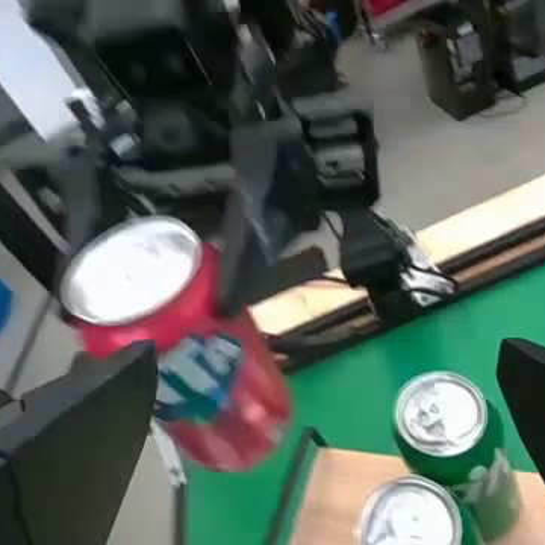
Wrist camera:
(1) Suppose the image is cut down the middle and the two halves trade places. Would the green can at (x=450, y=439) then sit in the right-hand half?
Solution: No.
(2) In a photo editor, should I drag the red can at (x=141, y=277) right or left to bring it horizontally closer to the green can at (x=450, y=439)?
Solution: Right.
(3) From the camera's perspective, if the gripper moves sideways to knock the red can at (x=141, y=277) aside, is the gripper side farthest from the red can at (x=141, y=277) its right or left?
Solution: Right.
